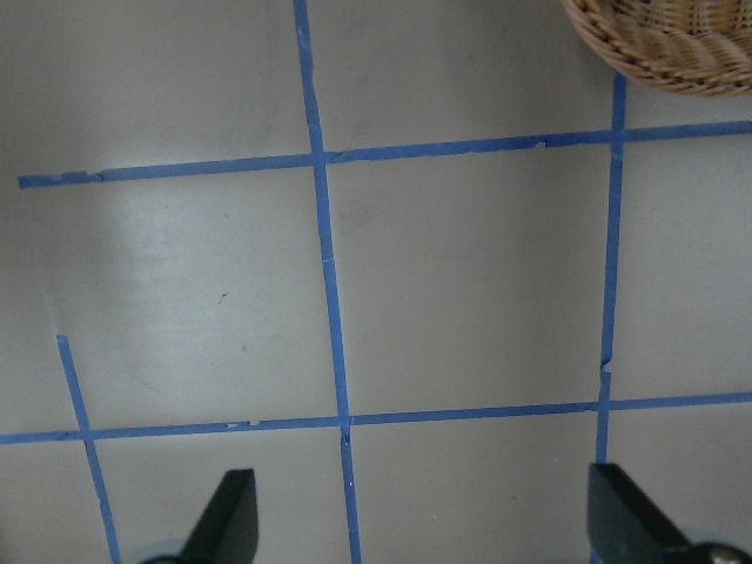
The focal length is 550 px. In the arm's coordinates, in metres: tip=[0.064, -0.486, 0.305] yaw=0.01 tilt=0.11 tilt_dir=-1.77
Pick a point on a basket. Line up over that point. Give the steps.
Basket: at (675, 46)
Where the gripper would land: (401, 270)
Gap right in the image ≈ 0.190 m
Gap up in the image ≈ 0.164 m
Image right, in the arm's axes = (cos(yaw), sin(yaw)) = (cos(0.01), sin(0.01)) = (1.000, 0.010)
Image up, in the arm's axes = (-sin(yaw), cos(yaw)) = (-0.010, 1.000)
Move = gap right * image right + gap up * image up = 0.190 * (1.000, 0.010) + 0.164 * (-0.010, 1.000) = (0.188, 0.166) m
Target = tip + move = (0.064, -0.486) + (0.188, 0.166) = (0.252, -0.320) m
Distance to move = sqrt(0.188^2 + 0.166^2) = 0.251 m
Lined up before moving (within 0.02 m)? 0.251 >= 0.02, so no
